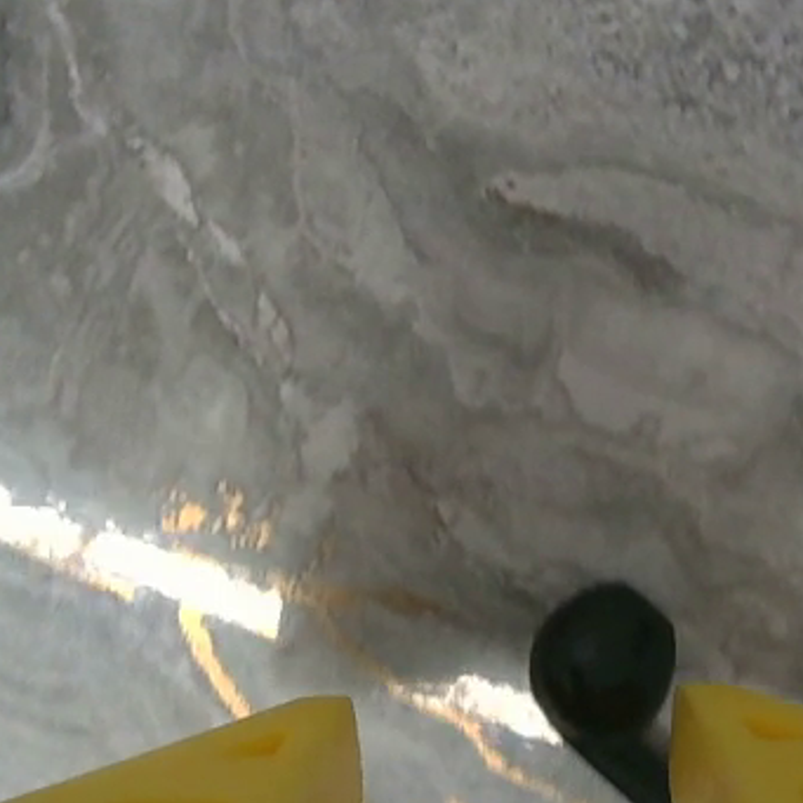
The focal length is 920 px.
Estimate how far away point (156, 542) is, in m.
0.11
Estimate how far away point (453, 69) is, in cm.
9.2
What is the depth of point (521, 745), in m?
0.11
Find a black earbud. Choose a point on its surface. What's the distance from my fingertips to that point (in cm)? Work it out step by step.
Where the fingertips would meet: pixel (515, 733), depth ≈ 9.3 cm
Black earbud: pixel (604, 653), depth ≈ 9.8 cm
Ahead = object depth - fingertip depth = 9.8 - 9.3 = 0.5 cm
Right of the fingertips ≈ 1.0 cm
Down from the fingertips ≈ -0.7 cm
Total distance = √(ahead² + right² + down²) = √(0.5² + 1.0² + (-0.7)²) = 1.3 cm
